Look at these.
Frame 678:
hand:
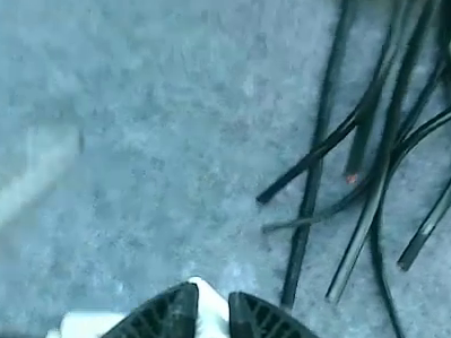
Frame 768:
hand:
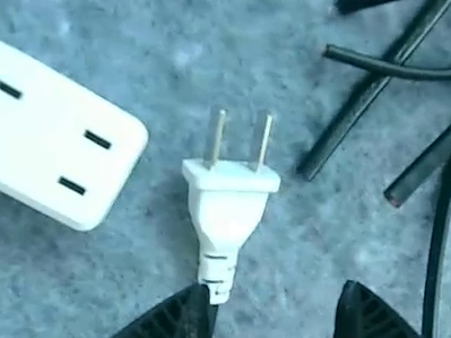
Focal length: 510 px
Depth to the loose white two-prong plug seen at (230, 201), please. 12.8 cm
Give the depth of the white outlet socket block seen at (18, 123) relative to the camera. 11.7 cm
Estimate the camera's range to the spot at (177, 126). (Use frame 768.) 13.7 cm
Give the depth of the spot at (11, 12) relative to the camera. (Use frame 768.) 13.3 cm
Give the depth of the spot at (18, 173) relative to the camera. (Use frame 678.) 13.1 cm
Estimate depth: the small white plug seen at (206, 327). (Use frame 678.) 12.0 cm
